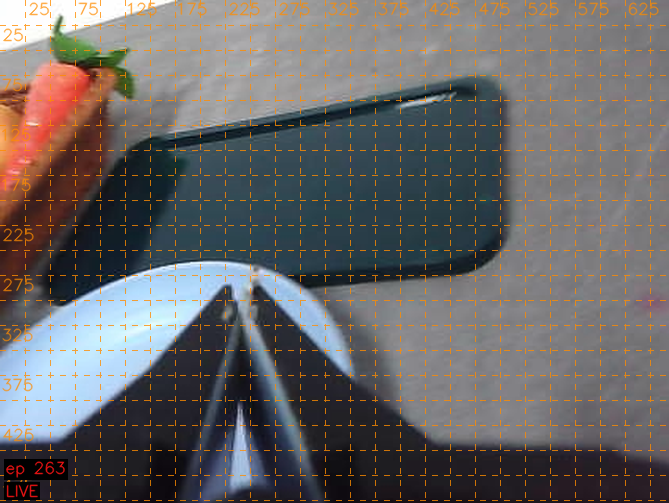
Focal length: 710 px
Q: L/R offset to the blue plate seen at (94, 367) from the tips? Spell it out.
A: left: seven centimetres
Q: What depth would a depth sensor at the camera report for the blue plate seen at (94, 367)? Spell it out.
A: thirty-six centimetres
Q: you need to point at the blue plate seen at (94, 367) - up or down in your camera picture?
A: down
